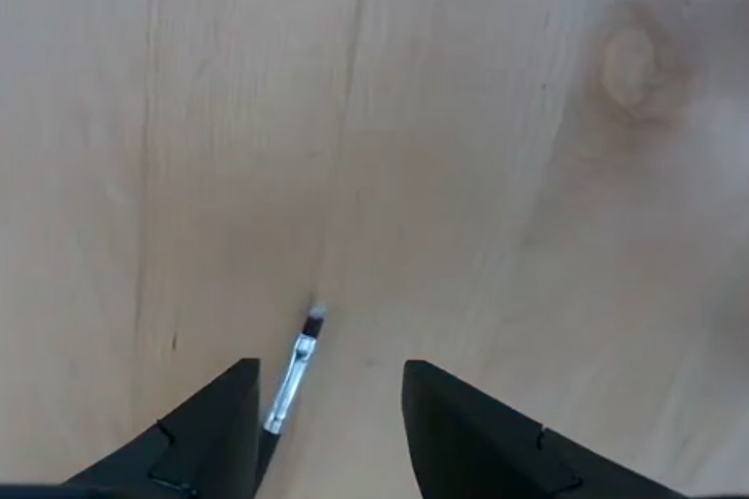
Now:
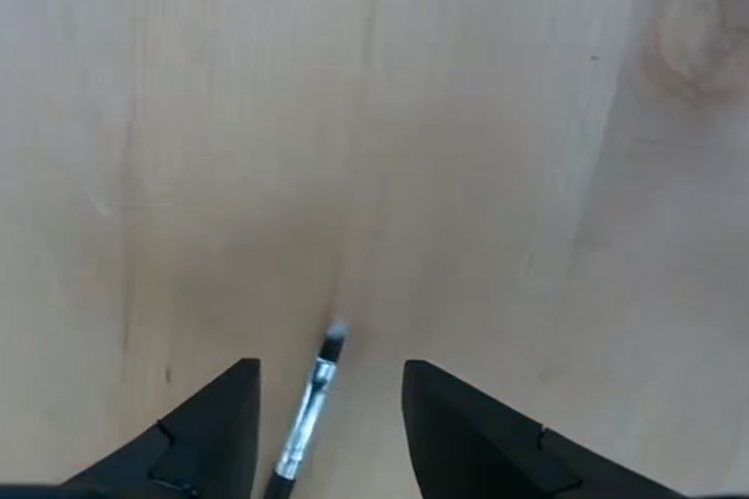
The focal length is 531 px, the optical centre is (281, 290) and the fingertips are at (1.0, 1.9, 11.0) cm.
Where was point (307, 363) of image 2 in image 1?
[292, 337]
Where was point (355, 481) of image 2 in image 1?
[331, 437]
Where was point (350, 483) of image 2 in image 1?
[327, 438]
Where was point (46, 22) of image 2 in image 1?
[73, 33]
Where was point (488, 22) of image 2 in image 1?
[452, 52]
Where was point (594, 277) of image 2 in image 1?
[540, 274]
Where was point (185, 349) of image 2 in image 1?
[188, 323]
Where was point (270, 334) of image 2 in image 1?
[261, 312]
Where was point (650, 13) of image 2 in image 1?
[593, 51]
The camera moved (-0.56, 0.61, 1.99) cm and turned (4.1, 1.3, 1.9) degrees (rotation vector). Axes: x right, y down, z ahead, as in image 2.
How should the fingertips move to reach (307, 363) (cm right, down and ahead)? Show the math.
Same point in image 1: (292, 337)
Lens distortion: small
Without the rotation = (292, 337) rotated by (-4.1, -1.3, -1.9) degrees = (282, 375)
Shift in x = 282 - 307 = -25 px
Pixels from centre = 282 - 281 = 1 px
Depth = (focal length * move right - pixels from centre * move ahead) / shift = (531 * (-0.56) - 1 * 1.99) / (-25) = (-297.36 - 1.99) / (-25) = -299.35 / (-25) = 12.0 cm
Right of the camera = (x - centre x) * depth / focal length = (307 - 281) * 12.0 / 531 = 0.6 cm
Down from the camera = (y - centre y) * depth / focal length = (363 - 290) * 12.0 / 531 = 1.6 cm
From the fingertips = (right, down, depth) - fingertips = (0.6, 1.6, 12.0) - (1.0, 1.9, 11.0) = (-0.4, -0.3, 1.0) cm
Is that point where the fingertips would close? maybe
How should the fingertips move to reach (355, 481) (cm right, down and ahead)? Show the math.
Same point in image 1: (331, 437)
Lens distortion: small
Without the rotation = (331, 437) rotated by (-4.1, -1.3, -1.9) degrees = (325, 477)
Shift in x = 325 - 355 = -30 px
Pixels from centre = 325 - 281 = 44 px
Depth = (focal length * move right - pixels from centre * move ahead) / shift = (531 * (-0.56) - 44 * 1.99) / (-30) = (-297.36 - 87.56) / (-30) = -384.92 / (-30) = 12.8 cm
Right of the camera = (x - centre x) * depth / focal length = (355 - 281) * 12.8 / 531 = 1.8 cm
Down from the camera = (y - centre y) * depth / focal length = (481 - 290) * 12.8 / 531 = 4.6 cm
From the fingertips = (right, down, depth) - fingertips = (1.8, 4.6, 12.8) - (1.0, 1.9, 11.0) = (0.8, 2.7, 1.8) cm
Is that point where the fingertips would close? no
